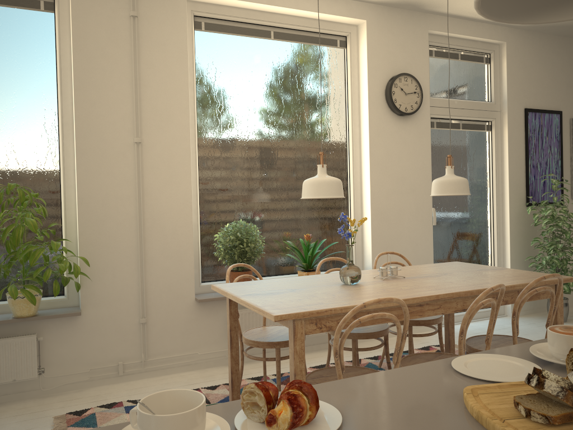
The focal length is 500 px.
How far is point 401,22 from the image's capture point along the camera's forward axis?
4400 mm

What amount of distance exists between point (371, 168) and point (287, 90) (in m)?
0.97

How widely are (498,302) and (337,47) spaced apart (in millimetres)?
2799

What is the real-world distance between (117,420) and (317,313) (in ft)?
4.88

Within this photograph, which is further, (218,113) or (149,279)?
(218,113)

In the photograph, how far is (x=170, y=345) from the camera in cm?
356

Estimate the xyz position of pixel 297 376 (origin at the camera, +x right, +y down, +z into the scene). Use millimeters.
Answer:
(47, 676, 2031)

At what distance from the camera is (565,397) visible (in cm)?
70

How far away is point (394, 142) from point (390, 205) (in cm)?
55

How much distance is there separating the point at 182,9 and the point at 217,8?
0.35 meters

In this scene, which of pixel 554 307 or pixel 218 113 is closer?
pixel 554 307

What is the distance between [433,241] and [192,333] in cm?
243

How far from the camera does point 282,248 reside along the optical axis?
4117 millimetres

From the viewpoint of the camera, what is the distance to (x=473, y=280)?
2697mm

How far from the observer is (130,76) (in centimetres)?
344

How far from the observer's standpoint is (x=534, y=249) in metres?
5.11

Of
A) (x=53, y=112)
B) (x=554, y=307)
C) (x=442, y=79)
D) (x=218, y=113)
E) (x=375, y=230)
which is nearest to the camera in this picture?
(x=554, y=307)

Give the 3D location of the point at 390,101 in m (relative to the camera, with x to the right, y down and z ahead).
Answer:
(0.90, -0.95, 4.28)

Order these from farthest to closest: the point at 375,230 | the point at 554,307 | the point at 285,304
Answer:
the point at 375,230, the point at 554,307, the point at 285,304

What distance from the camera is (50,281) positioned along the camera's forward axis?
11.1 feet

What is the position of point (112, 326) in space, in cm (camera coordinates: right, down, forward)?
(-119, 79, 339)

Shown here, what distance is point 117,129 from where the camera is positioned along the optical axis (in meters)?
3.40

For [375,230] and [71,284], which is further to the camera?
[375,230]
